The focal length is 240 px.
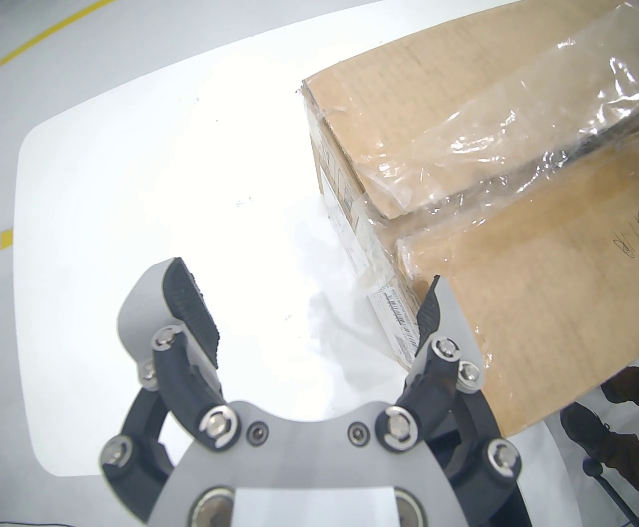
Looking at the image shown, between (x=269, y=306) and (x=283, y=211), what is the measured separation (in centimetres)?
12.5

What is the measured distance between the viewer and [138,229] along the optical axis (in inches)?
13.20

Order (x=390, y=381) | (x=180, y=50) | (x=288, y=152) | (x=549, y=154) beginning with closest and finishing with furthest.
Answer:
1. (x=549, y=154)
2. (x=390, y=381)
3. (x=288, y=152)
4. (x=180, y=50)

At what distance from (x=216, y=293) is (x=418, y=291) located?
0.26 m

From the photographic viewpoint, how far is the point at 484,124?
132 mm

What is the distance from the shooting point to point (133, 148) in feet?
1.17

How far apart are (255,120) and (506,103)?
30.9cm

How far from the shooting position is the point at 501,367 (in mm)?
117

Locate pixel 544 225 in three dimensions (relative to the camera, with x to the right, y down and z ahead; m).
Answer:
(0.130, -0.022, 0.125)

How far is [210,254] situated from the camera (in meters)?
0.32

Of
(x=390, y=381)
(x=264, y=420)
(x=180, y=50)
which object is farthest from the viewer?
(x=180, y=50)

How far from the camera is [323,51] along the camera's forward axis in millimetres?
347

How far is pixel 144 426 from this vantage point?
70 millimetres

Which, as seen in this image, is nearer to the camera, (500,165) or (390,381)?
(500,165)

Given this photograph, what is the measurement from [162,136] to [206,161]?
9.0cm

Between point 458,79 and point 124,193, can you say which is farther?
point 124,193

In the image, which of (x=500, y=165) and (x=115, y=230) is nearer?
(x=500, y=165)

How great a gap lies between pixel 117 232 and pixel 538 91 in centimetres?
47.6

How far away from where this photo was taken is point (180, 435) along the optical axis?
28.7 centimetres

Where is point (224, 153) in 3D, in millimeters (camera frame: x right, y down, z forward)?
(-124, -162, 338)

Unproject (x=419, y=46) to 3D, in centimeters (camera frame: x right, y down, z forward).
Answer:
(7.2, -14.6, 14.8)

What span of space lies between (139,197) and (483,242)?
41.9 cm

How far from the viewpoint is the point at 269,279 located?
0.31 meters
